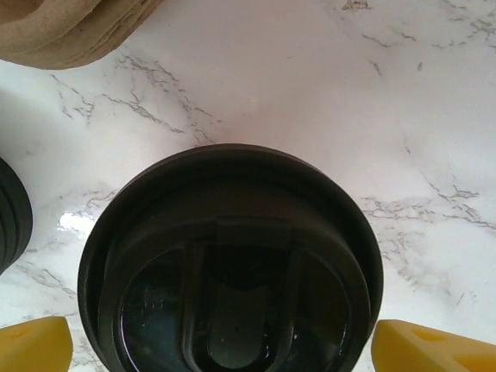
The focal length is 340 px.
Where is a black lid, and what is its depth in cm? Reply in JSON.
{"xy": [230, 287], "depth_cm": 8.1}
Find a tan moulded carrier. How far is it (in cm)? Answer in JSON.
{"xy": [36, 30], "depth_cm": 10.0}
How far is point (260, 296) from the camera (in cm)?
8.2
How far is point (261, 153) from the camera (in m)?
0.09
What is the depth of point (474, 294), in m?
0.23
